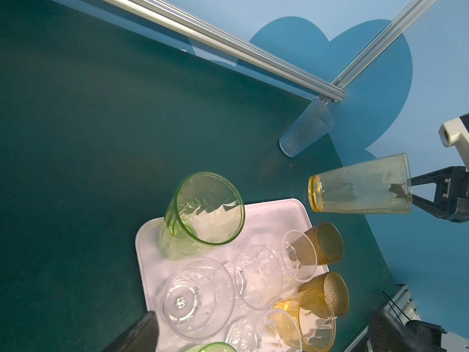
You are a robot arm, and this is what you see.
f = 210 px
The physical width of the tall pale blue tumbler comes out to 7.2 cm.
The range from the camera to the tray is 46.6 cm.
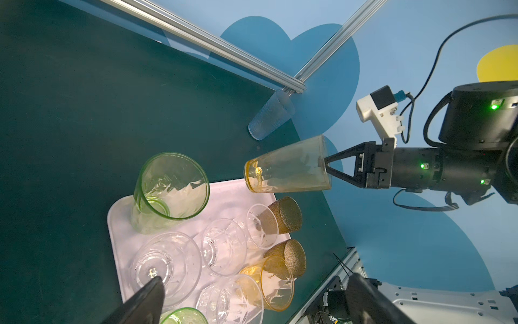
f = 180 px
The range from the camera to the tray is 42.9 cm.
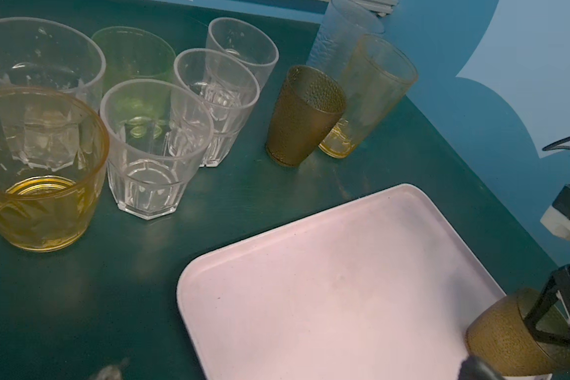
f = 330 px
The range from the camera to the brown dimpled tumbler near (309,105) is 34.2 cm.
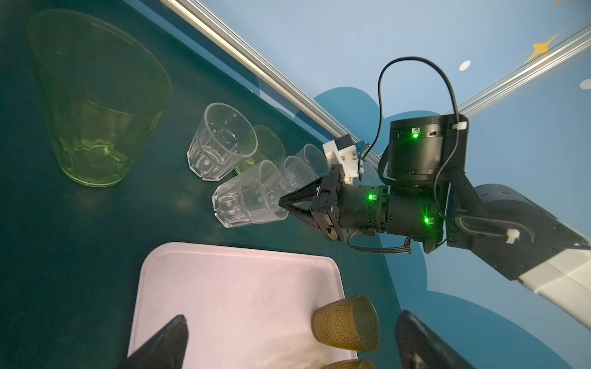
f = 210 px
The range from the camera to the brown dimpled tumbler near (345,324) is 31.5 cm.
